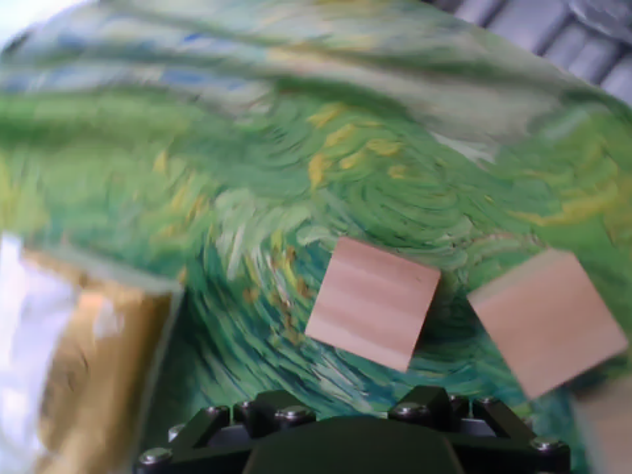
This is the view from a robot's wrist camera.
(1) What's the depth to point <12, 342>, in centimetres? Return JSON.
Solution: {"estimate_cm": 37.3}
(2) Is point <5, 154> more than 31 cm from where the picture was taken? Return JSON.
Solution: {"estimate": true}
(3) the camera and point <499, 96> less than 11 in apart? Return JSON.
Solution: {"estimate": false}
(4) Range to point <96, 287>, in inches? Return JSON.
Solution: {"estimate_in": 14.2}
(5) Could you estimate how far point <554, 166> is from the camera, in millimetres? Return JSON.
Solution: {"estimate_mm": 356}
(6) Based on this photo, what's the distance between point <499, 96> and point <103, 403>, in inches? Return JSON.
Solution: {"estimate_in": 11.8}
